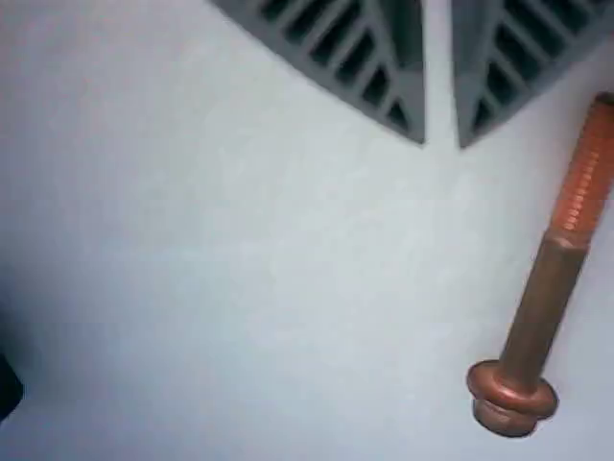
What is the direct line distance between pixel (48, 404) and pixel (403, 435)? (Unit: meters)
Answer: roughly 0.140 meters
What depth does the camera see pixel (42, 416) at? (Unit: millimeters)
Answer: roughly 173 millimeters
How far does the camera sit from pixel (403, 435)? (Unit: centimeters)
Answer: roughly 15.8 centimeters
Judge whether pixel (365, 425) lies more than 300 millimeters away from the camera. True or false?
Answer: false
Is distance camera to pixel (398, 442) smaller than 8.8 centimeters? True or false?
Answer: false
